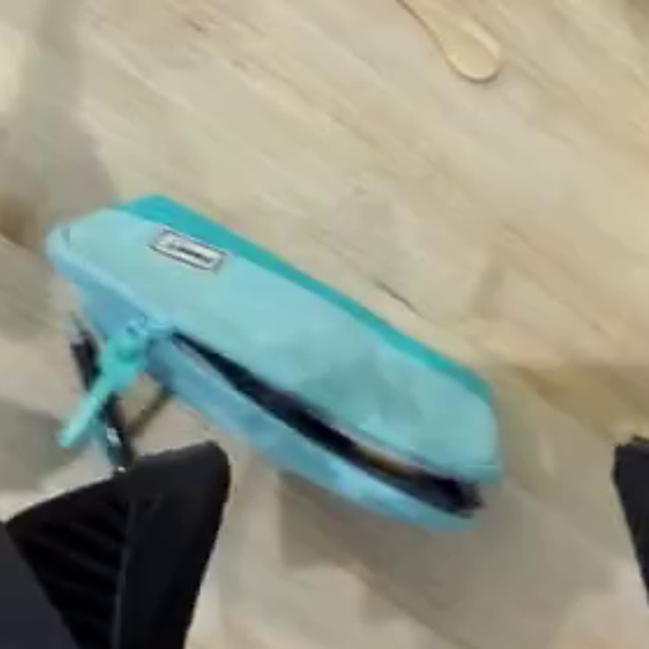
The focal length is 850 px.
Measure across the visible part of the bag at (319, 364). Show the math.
True size ≈ 21.9 cm
Edge pixels: (72, 320), (491, 396)
Size in the image = √((491 − 72)² + (396 − 320)²) = 426 px
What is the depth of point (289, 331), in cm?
37.8
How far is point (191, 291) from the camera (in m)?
0.37
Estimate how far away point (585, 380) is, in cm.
46.0
